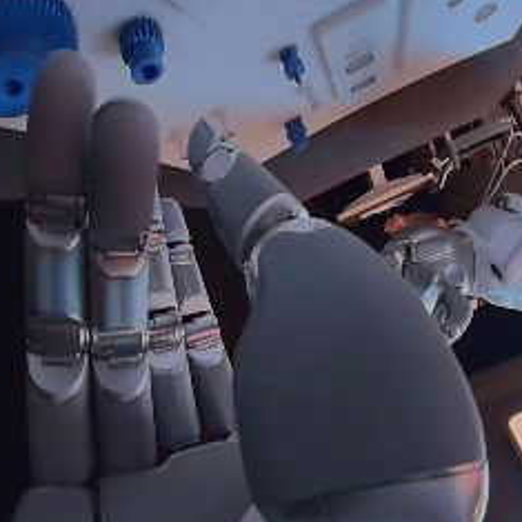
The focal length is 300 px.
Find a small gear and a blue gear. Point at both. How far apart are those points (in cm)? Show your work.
Small gear: at (143, 49), depth ≈ 11.1 cm
Blue gear: at (7, 45), depth ≈ 7.4 cm
Gap in the image plane ≈ 4.2 cm
Depth gap = 11.1 − 7.4 = 3.7 cm
Straight-line distance = √(gap in the image plane² + depth gap²) = √(4.2² + 3.7²) = 5.6 cm
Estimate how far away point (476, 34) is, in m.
0.20
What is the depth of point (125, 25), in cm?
11.1
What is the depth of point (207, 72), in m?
0.17
